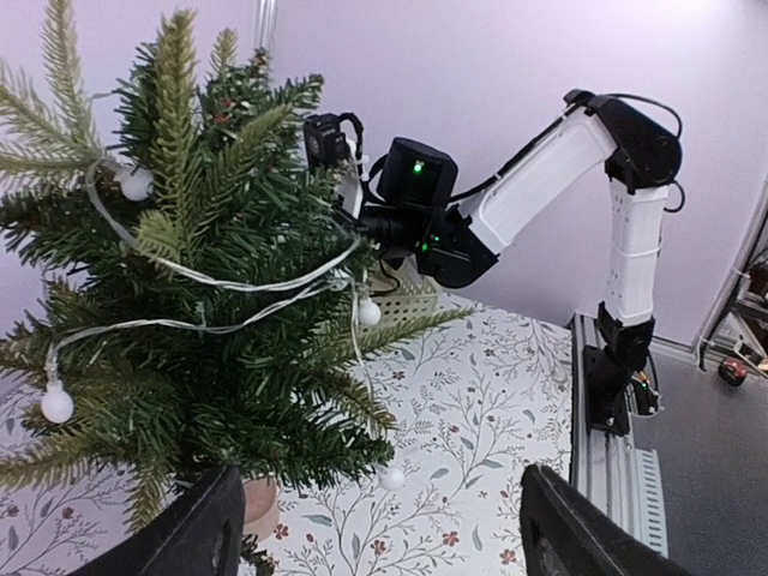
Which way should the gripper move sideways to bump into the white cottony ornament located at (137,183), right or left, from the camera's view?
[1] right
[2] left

2

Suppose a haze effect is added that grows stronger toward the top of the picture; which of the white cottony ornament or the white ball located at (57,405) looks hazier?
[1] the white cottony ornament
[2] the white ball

1

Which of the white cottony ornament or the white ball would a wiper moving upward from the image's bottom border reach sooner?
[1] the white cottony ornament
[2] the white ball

2

